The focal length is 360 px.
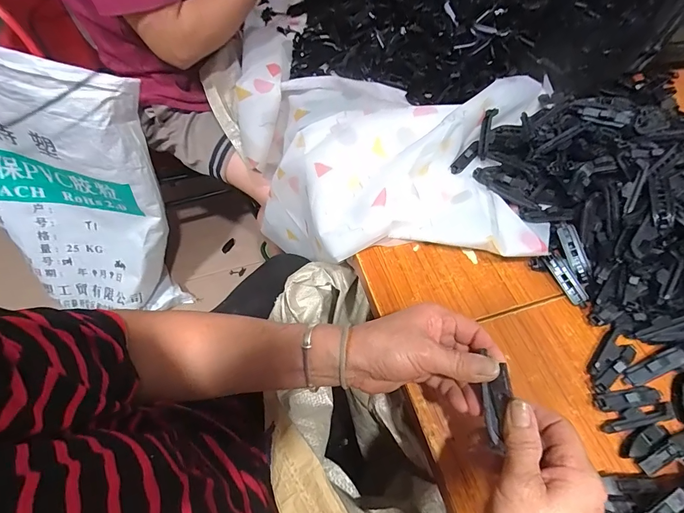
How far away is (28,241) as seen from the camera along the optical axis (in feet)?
2.727

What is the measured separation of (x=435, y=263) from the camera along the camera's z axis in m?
0.449

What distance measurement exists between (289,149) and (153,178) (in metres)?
0.354

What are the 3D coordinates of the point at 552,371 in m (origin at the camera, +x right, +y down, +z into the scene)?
(0.225, 0.122, 0.385)

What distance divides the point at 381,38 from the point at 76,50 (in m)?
0.724

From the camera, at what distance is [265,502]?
1.113 feet

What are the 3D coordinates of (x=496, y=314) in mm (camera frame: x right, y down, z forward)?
(178, 66, 415)

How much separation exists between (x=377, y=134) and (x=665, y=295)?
0.392 m

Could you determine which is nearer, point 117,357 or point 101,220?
point 117,357

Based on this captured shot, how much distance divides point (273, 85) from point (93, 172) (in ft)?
1.363

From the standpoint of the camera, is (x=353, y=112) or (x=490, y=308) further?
(x=353, y=112)

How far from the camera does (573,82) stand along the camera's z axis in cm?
62.3

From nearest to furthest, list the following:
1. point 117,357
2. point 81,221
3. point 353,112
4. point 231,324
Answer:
point 117,357
point 231,324
point 353,112
point 81,221

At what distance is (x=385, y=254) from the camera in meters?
0.457

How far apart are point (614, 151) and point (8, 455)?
63.4cm

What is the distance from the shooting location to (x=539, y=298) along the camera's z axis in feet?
1.396

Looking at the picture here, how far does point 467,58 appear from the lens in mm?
621

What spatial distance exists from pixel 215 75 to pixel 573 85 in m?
0.655

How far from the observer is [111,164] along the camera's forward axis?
68.4 centimetres

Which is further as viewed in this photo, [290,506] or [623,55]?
[623,55]

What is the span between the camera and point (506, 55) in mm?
616

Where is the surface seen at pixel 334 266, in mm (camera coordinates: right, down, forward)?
(-12, 16, 560)

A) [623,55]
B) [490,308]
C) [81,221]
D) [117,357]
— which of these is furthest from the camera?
[81,221]
